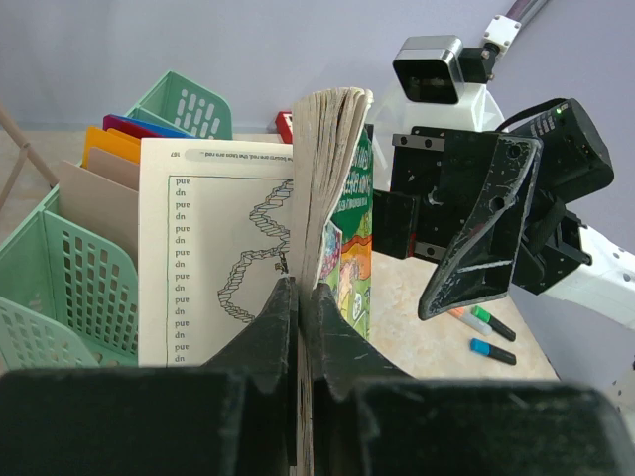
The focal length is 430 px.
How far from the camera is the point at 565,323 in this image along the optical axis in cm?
95.1

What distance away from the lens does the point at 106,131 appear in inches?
14.68

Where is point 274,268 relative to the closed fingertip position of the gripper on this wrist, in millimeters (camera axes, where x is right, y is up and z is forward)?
(-12, 8, 18)

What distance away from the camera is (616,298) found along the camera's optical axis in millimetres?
384

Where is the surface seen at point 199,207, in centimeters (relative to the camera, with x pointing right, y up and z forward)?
(-4.4, 1.1, 16.0)

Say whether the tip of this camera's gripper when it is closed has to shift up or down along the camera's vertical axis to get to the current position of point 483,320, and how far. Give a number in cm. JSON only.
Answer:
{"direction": "down", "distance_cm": 15.2}

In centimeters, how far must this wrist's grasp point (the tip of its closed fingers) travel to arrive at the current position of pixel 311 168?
4.4

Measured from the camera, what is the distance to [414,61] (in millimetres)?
283

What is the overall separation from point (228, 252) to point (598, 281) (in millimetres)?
351

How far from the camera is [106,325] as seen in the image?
503 millimetres

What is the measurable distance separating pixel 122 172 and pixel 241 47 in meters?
0.471

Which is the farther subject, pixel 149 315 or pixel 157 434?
pixel 149 315

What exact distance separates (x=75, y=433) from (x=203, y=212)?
13.5cm

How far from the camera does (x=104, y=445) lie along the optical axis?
0.030 metres

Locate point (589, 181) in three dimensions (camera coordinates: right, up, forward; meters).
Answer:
(0.204, 0.042, 0.326)

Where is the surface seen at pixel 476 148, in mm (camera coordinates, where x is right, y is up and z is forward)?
(104, 59, 283)

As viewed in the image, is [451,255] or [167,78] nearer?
[451,255]

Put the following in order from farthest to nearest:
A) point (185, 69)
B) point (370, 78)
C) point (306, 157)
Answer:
point (370, 78)
point (185, 69)
point (306, 157)

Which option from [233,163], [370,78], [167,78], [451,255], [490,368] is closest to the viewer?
[233,163]

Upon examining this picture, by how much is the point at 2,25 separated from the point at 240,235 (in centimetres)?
64.8

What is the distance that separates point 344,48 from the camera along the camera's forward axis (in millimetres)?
851

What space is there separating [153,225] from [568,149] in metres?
0.293

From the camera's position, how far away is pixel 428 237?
32.8 cm

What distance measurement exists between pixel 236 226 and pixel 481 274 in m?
0.178

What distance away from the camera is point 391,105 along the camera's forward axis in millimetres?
789

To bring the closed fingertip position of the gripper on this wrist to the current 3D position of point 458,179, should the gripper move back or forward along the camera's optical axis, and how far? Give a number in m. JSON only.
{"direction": "forward", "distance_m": 0.147}

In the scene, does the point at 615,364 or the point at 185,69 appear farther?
the point at 615,364
